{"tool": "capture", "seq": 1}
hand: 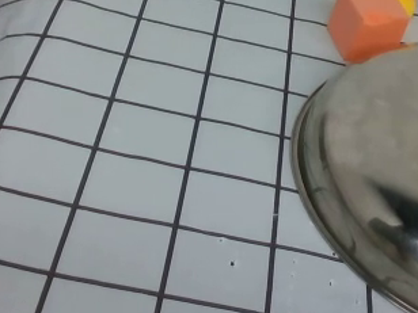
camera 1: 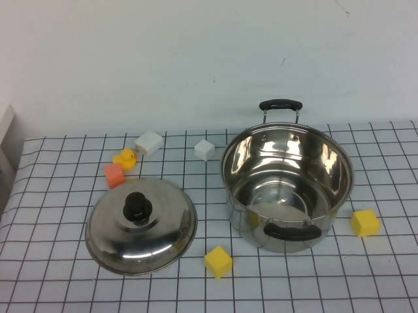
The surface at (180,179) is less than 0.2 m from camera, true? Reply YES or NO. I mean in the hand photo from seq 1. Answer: NO
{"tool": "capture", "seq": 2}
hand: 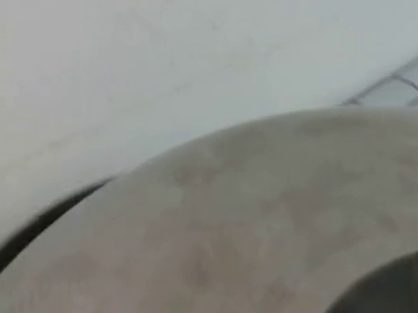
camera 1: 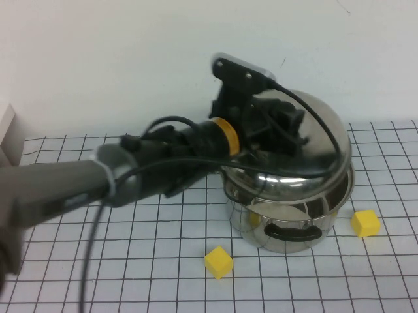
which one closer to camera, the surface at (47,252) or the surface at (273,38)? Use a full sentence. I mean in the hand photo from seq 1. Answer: The nearer to the camera, of the surface at (47,252) and the surface at (273,38), is the surface at (47,252).
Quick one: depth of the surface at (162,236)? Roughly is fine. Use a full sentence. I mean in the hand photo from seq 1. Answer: The surface at (162,236) sits 0.38 m from the camera.
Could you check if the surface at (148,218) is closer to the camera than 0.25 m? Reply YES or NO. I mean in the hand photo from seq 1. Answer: NO
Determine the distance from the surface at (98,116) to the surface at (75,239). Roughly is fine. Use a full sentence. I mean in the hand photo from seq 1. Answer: The surface at (75,239) lies at a distance from the surface at (98,116) of about 0.08 m.
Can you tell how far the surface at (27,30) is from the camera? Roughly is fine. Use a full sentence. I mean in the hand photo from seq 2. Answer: Looking through the camera, the surface at (27,30) is about 0.38 m away.
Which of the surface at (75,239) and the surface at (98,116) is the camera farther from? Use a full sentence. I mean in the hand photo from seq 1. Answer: Between the surface at (75,239) and the surface at (98,116), the object deeper in the scene is the surface at (98,116).
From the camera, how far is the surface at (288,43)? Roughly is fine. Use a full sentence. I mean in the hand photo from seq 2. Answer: The surface at (288,43) sits 0.52 m from the camera.
